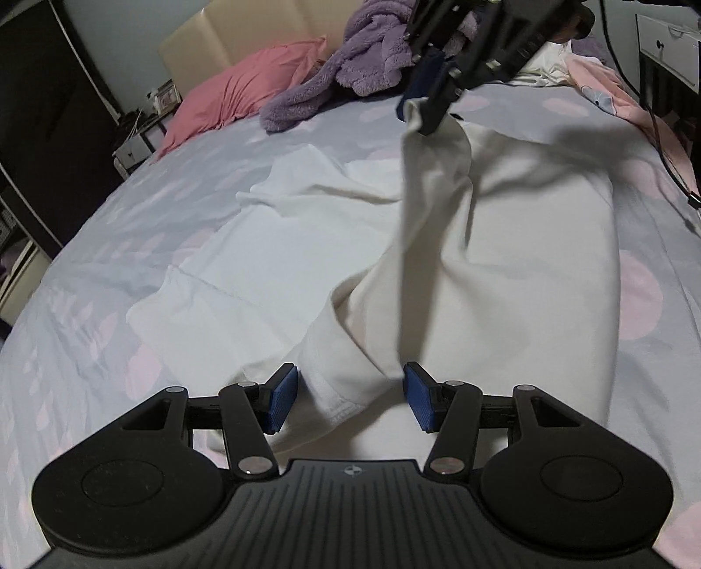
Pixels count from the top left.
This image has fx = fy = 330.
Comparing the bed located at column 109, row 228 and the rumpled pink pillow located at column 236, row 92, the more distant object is the rumpled pink pillow.
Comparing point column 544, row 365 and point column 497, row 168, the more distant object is point column 497, row 168.
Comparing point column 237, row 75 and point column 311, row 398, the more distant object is point column 237, row 75.
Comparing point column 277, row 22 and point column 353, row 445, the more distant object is point column 277, row 22.
